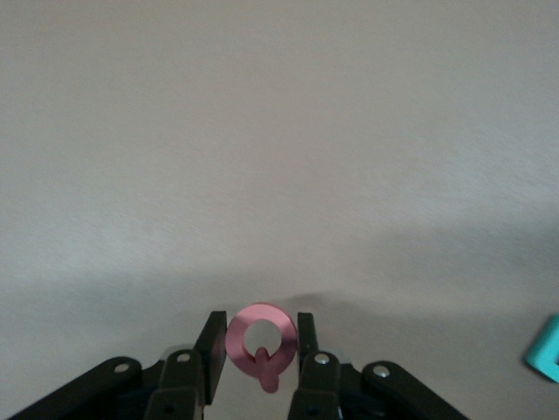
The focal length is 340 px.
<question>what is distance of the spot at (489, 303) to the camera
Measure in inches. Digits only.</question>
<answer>7.4</answer>
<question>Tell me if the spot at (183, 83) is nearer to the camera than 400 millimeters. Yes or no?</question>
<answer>yes</answer>
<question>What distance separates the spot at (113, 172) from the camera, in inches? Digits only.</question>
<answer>8.6</answer>
